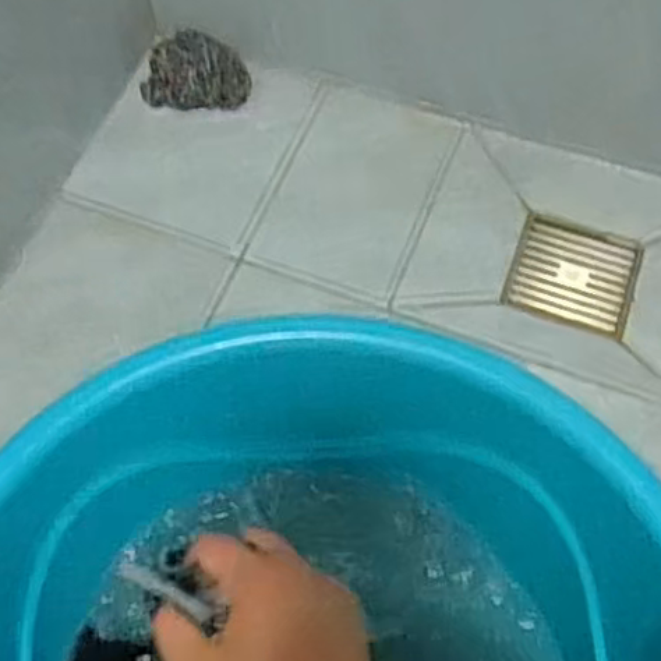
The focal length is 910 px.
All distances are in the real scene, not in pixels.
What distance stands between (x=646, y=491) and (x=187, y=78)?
574 mm

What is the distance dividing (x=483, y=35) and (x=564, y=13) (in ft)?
0.252

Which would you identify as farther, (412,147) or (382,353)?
(412,147)

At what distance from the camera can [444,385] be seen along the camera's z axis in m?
0.576

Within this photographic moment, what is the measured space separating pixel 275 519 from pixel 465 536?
0.442ft

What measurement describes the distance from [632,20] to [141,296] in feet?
1.513

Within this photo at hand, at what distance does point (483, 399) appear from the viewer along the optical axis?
1.860 feet

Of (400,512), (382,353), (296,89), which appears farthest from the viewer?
(296,89)

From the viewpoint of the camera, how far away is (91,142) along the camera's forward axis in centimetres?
86.1

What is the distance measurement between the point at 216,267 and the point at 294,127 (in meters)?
0.167

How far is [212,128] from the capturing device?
2.856 feet

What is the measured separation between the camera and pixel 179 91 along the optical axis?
873 mm

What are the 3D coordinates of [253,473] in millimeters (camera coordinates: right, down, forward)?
(-56, 103, 658)

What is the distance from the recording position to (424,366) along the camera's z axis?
57.2 centimetres

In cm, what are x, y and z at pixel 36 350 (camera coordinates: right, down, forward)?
(-25.4, 1.8, 77.5)

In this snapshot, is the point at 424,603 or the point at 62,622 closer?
the point at 62,622

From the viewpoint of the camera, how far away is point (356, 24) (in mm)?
842

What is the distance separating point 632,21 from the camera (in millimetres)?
727

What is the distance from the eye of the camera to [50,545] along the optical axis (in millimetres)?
571

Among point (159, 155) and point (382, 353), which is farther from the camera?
point (159, 155)

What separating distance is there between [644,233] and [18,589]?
23.90 inches

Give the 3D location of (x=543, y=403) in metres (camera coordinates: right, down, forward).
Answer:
(0.125, 0.043, 0.550)

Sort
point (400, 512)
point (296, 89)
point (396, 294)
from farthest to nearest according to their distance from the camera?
point (296, 89)
point (396, 294)
point (400, 512)
